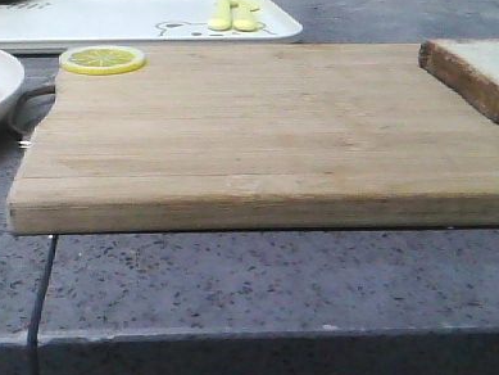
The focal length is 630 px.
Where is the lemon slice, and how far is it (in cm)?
(127, 61), 41.2 cm
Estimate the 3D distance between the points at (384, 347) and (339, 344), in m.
0.01
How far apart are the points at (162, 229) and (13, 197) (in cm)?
6.2
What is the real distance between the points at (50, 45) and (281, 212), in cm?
29.9
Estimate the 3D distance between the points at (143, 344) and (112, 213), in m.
0.06
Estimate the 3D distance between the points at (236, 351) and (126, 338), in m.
0.04
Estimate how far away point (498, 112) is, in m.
0.32
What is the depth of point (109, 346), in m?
0.21
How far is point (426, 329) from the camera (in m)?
0.21
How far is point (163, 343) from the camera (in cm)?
20.8
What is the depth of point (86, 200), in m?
0.26
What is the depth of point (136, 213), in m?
0.26
